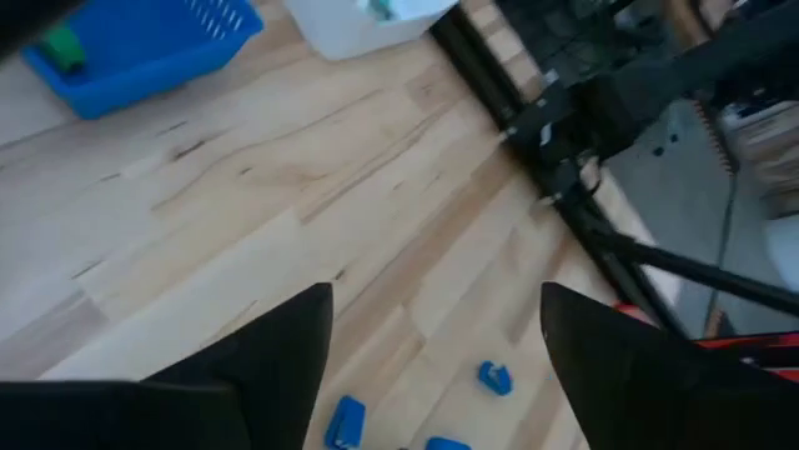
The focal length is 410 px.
From the tips of the fingers, how far is it to the white bin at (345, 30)? Measure in cm.
34.9 centimetres
